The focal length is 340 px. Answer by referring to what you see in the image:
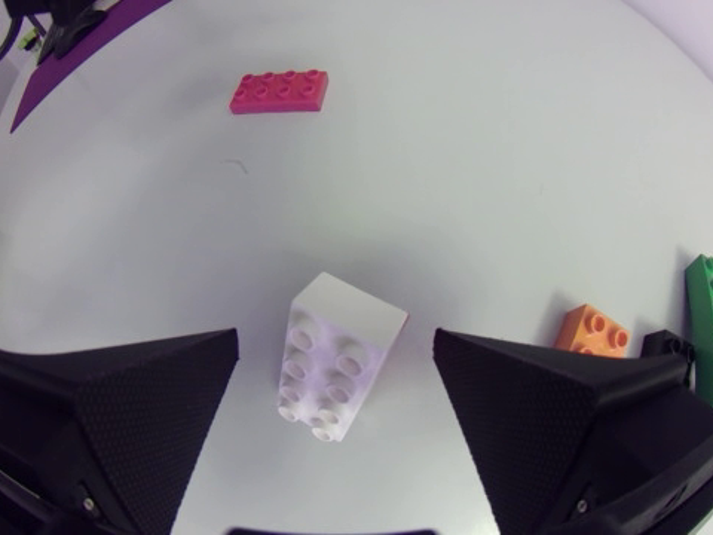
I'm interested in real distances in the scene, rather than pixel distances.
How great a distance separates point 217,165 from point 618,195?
0.25 meters

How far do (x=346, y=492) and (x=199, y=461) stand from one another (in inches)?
2.94

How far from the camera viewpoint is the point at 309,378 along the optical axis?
10.5 cm

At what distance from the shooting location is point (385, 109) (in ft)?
0.63

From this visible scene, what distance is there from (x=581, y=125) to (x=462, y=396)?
19.9 centimetres

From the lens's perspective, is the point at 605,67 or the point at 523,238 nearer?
the point at 523,238

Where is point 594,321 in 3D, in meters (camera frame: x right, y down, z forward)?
(0.106, 0.025, 0.122)

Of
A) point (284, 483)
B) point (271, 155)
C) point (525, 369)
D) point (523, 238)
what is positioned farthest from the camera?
point (271, 155)

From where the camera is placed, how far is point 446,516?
0.12 m

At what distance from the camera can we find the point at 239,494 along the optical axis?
0.430 ft

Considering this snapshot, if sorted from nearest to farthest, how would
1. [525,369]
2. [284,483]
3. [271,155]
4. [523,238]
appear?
[525,369]
[284,483]
[523,238]
[271,155]

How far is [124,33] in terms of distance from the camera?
0.31m

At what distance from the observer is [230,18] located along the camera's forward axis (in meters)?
0.26

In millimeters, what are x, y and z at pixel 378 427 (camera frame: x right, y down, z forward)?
(10, 71, 138)

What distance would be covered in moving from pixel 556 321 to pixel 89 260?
0.938ft

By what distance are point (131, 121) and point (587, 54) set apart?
40.7 cm

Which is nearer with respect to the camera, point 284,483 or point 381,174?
point 284,483

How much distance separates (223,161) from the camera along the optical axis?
0.19 m

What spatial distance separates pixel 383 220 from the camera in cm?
16.8

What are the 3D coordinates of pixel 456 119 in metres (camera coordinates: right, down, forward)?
(0.062, -0.089, 0.185)

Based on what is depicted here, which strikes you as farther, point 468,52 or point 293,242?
point 468,52

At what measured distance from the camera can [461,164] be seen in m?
0.17

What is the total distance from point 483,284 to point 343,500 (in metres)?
0.12
